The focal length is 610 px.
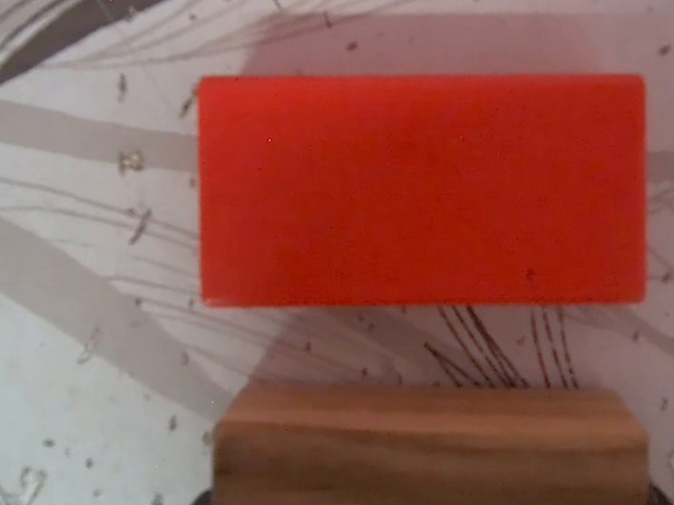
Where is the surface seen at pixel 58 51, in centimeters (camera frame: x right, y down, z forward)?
(-4.3, -3.0, 10.1)

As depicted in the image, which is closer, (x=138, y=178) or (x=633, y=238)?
(x=633, y=238)

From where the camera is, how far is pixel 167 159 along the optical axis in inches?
3.98

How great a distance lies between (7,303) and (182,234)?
3.0 centimetres

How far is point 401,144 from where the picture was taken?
0.081 m

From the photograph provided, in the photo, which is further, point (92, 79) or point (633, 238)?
point (92, 79)

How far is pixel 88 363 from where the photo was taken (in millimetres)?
107

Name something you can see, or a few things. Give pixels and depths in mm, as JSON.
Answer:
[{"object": "red block", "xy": [422, 190], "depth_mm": 81}, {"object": "plain-wood block", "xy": [426, 471], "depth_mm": 85}]

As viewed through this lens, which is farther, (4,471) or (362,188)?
(4,471)

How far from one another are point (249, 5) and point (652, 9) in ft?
0.209

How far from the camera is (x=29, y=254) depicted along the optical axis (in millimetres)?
106

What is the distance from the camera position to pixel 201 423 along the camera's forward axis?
0.106 metres

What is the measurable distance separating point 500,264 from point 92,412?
7.0 centimetres

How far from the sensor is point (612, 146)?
0.077m

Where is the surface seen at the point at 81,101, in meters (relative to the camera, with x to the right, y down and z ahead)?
(-0.039, -0.023, 0.102)

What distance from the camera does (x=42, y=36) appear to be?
10.1 centimetres

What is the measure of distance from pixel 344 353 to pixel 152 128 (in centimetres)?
4.5

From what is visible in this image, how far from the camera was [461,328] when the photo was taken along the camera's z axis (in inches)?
3.85
